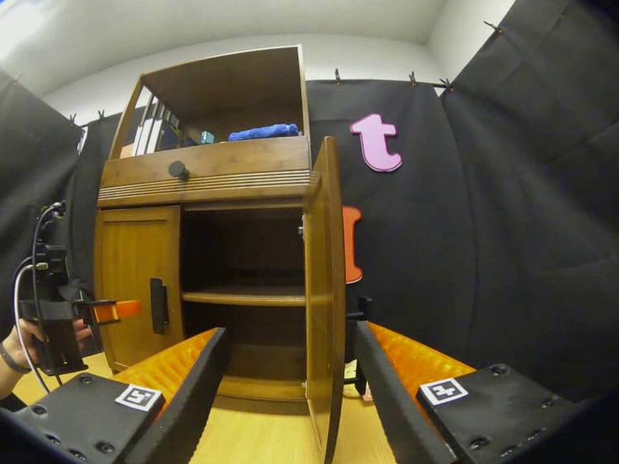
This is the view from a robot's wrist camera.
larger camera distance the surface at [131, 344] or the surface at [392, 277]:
the surface at [392, 277]
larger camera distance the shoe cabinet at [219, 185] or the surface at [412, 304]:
the surface at [412, 304]
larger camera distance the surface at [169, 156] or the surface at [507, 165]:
the surface at [507, 165]
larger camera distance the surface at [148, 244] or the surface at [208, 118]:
the surface at [208, 118]
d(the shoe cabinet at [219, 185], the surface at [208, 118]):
63.7 cm
